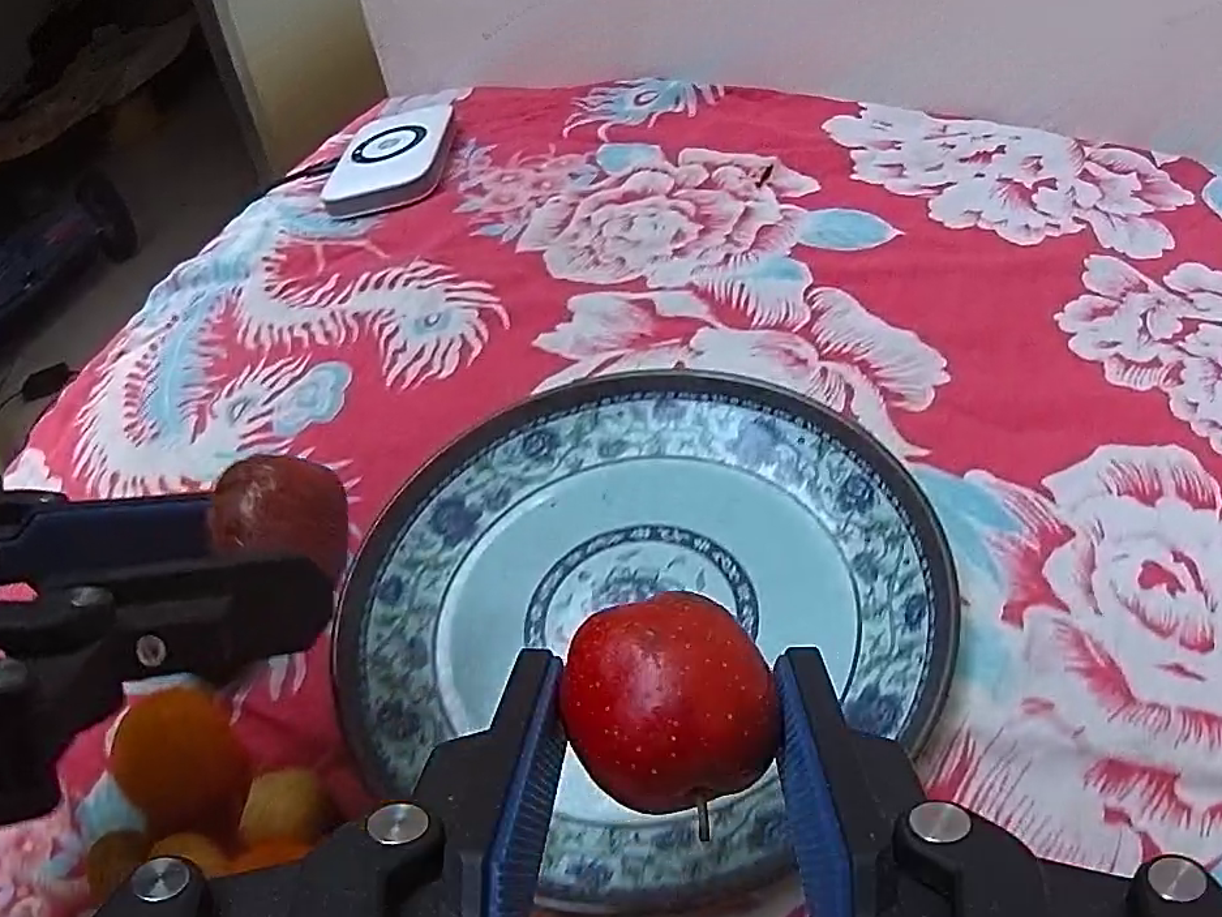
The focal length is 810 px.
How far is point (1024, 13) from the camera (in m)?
0.314
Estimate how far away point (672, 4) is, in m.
0.374
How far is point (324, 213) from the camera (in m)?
0.372
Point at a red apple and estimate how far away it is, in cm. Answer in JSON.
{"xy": [668, 705], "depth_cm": 10.0}
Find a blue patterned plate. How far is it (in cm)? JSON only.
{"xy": [603, 492], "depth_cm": 21.9}
